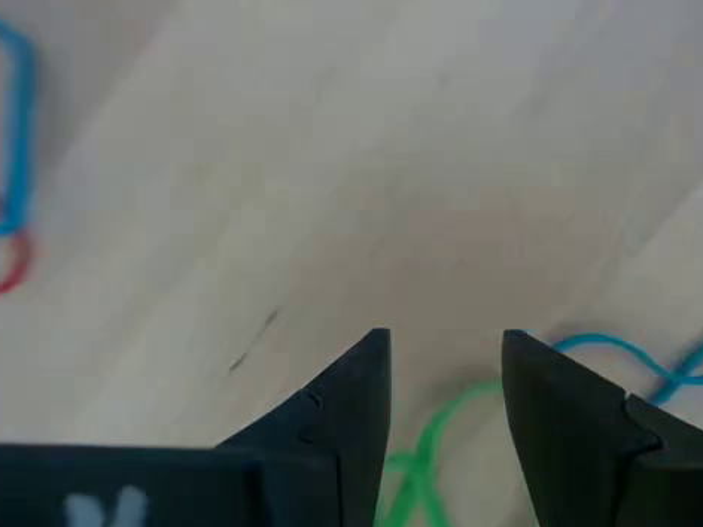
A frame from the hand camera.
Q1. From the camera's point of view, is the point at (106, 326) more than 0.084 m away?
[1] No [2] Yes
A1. [2] Yes

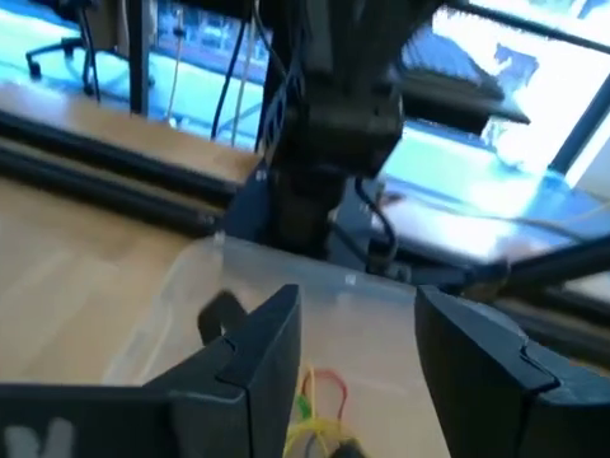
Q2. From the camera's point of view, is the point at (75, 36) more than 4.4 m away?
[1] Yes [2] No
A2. [2] No

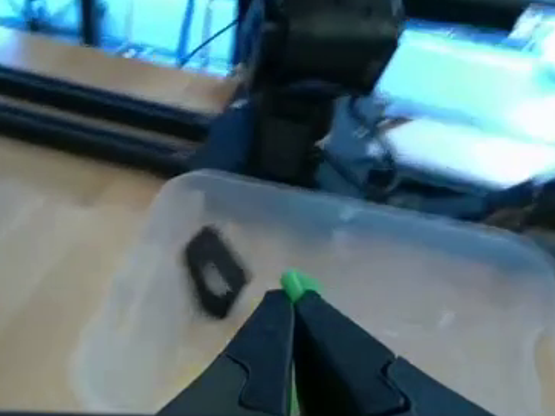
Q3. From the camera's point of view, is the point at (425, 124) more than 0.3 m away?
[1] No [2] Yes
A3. [2] Yes

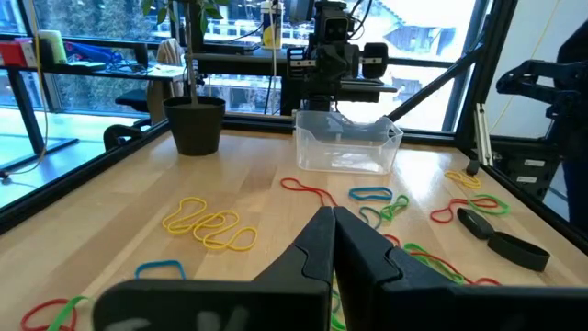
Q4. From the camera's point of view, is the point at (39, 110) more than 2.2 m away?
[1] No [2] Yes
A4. [2] Yes

